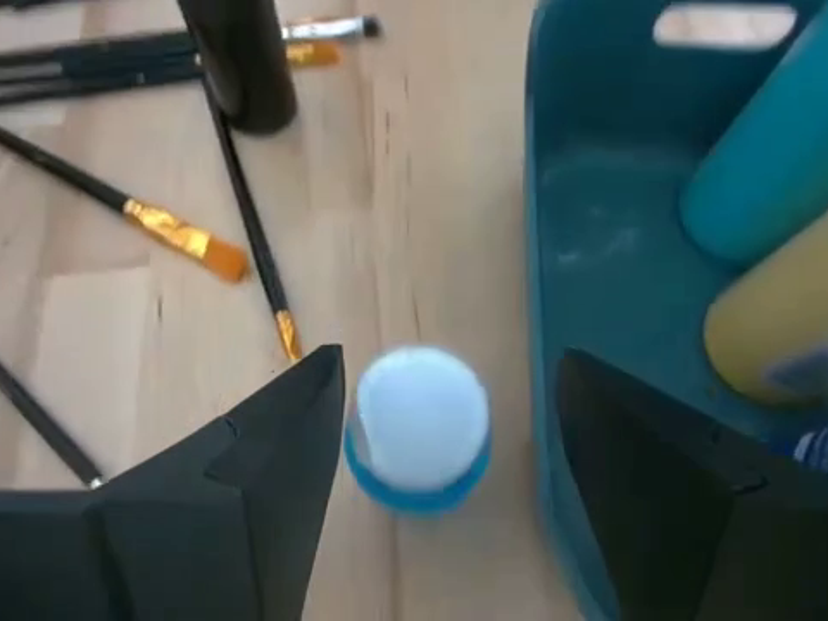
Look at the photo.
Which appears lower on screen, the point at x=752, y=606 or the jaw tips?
The point at x=752, y=606 is lower in the photo.
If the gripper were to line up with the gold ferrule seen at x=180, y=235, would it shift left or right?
Left for the gold ferrule seen at x=180, y=235.
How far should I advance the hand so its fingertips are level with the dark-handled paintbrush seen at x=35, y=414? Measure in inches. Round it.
Something like 3 inches.
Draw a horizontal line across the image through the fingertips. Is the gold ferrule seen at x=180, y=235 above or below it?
The gold ferrule seen at x=180, y=235 appears above the fingertips in the image.
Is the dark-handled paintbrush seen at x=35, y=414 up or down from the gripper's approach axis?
You'd move down.
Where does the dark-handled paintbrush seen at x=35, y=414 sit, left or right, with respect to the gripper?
Confirmed: left.
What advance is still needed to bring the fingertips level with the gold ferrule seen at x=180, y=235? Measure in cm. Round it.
13 centimeters or so.
